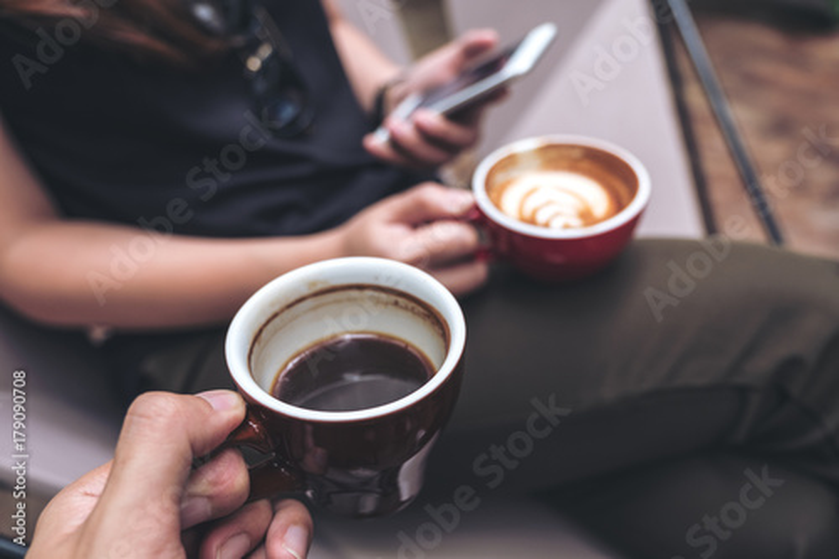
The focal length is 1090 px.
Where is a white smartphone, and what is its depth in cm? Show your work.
Pixel: (480, 78)
Edge pixels: (376, 135), (556, 34)
Apparent size = √((556 - 376)² + (135 - 34)²) = 206 px
Real size ≈ 12.5 cm
Distance from the camera = focal length · real size / apparent size = 1090 · 12.5 / 206 = 66.1 cm
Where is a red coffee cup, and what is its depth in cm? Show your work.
Pixel: (569, 240)
Edge pixels: (480, 219), (650, 190)
Apparent size = √((650 - 480)² + (219 - 190)²) = 172 px
Real size ≈ 8.6 cm
Distance from the camera = focal length · real size / apparent size = 1090 · 8.6 / 172 = 54.5 cm
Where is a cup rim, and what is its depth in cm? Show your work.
Pixel: (317, 277)
Edge pixels: (225, 346), (462, 316)
Apparent size = √((462 - 225)² + (346 - 316)²) = 239 px
Real size ≈ 9.2 cm
Distance from the camera = focal length · real size / apparent size = 1090 · 9.2 / 239 = 42.0 cm
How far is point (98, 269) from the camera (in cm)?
58.0
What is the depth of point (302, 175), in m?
0.653
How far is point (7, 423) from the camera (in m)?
0.510
